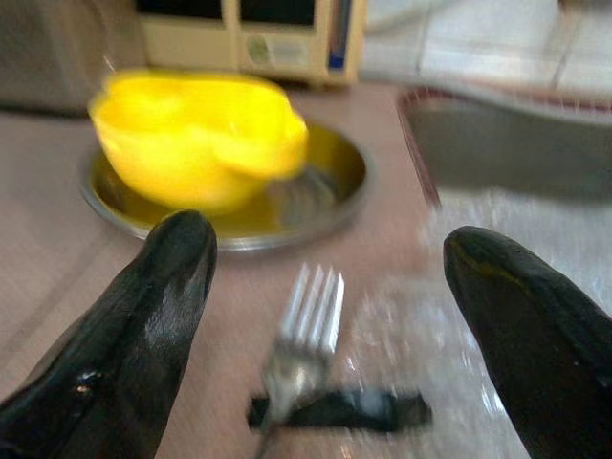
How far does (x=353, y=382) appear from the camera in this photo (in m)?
0.14

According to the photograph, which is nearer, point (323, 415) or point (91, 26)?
point (323, 415)

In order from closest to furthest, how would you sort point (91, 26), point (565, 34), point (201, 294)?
point (201, 294) → point (91, 26) → point (565, 34)

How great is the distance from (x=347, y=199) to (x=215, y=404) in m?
0.14

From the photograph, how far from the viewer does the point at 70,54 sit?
286 mm

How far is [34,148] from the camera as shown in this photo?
0.924ft

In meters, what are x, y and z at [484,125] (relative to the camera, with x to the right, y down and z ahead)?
(0.221, -0.128, 0.480)

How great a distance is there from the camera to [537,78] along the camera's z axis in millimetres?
531

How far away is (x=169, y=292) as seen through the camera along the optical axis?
7.1cm

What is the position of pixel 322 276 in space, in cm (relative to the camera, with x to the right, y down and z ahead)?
(0.7, 2.4, 19.4)

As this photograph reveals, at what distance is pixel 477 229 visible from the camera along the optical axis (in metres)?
0.10

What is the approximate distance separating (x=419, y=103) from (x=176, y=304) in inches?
17.20

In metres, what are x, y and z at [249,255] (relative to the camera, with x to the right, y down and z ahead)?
(-0.031, 0.015, 0.204)

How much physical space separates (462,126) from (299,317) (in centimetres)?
40.1

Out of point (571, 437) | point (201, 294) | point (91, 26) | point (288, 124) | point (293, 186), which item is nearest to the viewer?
point (571, 437)

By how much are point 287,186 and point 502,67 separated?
438 mm

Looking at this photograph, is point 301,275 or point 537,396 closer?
point 537,396

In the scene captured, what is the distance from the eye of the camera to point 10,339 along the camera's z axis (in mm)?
156

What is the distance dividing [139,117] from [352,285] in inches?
6.47

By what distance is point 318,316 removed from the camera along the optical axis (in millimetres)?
172

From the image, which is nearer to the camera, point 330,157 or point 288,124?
point 288,124

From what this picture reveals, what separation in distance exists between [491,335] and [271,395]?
0.09 meters

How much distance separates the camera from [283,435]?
0.13m
